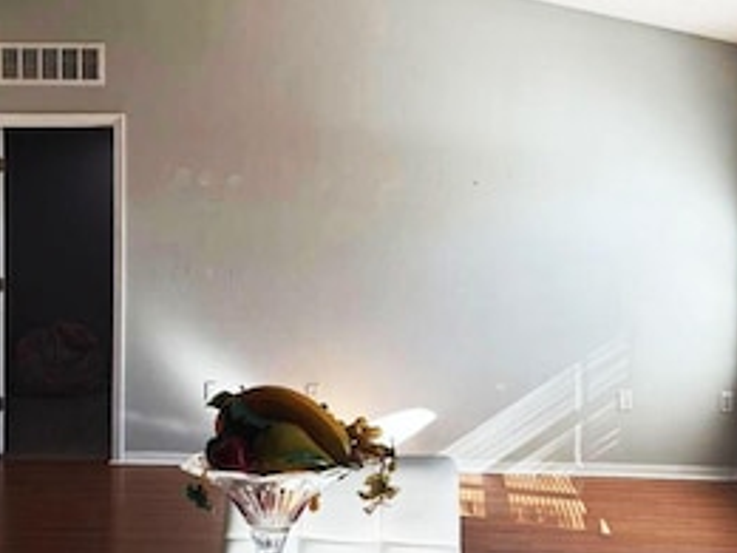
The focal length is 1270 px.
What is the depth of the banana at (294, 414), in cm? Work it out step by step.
Opposite edges: (238, 390), (350, 452)
Actual span ~ 17.3 cm
Span in the image = sqrt((350 - 238)**2 + (452 - 390)**2) = 128 px
Distance = focal length * actual span / span in the image = 1270 * 17.3 / 128 = 171.6 cm
